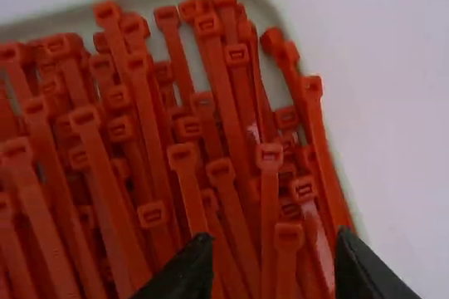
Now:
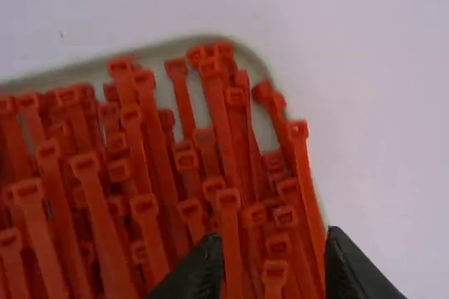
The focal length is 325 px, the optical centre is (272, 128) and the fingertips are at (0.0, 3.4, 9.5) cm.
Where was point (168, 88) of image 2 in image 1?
[160, 41]
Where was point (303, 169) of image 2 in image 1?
[317, 130]
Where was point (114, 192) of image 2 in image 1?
[115, 152]
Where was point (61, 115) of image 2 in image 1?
[52, 68]
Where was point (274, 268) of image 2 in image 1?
[287, 232]
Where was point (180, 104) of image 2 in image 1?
[174, 60]
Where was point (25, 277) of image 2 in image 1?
[20, 245]
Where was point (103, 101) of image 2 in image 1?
[93, 53]
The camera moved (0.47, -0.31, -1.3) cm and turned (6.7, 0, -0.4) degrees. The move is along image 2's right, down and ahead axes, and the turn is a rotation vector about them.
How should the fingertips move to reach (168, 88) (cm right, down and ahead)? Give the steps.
Match in image 1: (160, 41)
Lens distortion: small
Without the rotation = (160, 41) rotated by (-6.7, 0, 0.4) degrees = (163, 80)
Disparity in y = 80 - 88 = -8 px, too small to triangulate
Estimated depth ≈ 14.6 cm
Right of the camera = (x - centre x) × depth / focal length = (168 - 272) × 14.6 / 325 = -4.7 cm
Down from the camera = (y - centre y) × depth / focal length = (88 - 128) × 14.6 / 325 = -1.8 cm
From the fingertips = (right, down, depth) - fingertips = (-4.7, -1.8, 14.6) - (0.0, 3.4, 9.5) = (-4.7, -5.2, 5.1) cm
Between the fingers? no
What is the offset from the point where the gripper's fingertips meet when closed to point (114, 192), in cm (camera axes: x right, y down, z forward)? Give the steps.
Match in image 1: (115, 152)
Lens distortion: small
Without the rotation = (115, 152) rotated by (-6.7, 0, 0.4) degrees = (112, 190)
Disparity in x = 112 - 114 = -2 px, too small to triangulate
Estimated depth ≈ 12.3 cm
Right of the camera = (x - centre x) × depth / focal length = (114 - 272) × 12.3 / 325 = -6.0 cm
Down from the camera = (y - centre y) × depth / focal length = (192 - 128) × 12.3 / 325 = 2.4 cm
From the fingertips = (right, down, depth) - fingertips = (-6.0, 2.4, 12.3) - (0.0, 3.4, 9.5) = (-6.0, -1.0, 2.8) cm
Between the fingers? no
